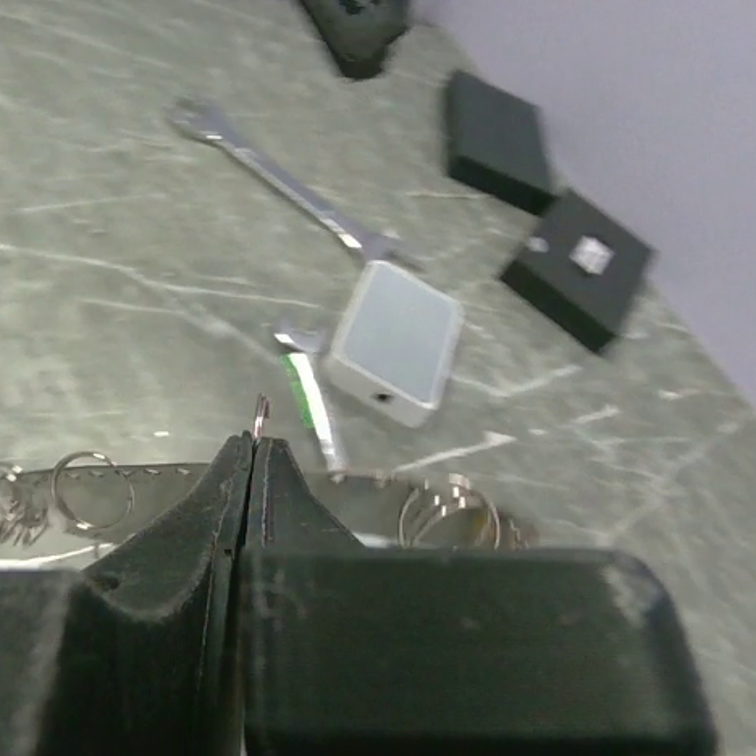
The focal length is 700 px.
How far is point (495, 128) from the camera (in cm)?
65.1
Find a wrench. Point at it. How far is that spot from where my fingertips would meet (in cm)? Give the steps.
Where the fingertips would meet: pixel (260, 456), depth ≈ 14.9 cm
Wrench: pixel (196, 117), depth ≈ 52.7 cm
Ahead = object depth - fingertip depth = 52.7 - 14.9 = 37.8 cm
Right of the fingertips ≈ -6.3 cm
Down from the fingertips ≈ -20.8 cm
Total distance = √(ahead² + right² + down²) = √(37.8² + (-6.3)² + (-20.8)²) = 43.6 cm
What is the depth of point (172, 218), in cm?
45.7
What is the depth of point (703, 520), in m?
0.476
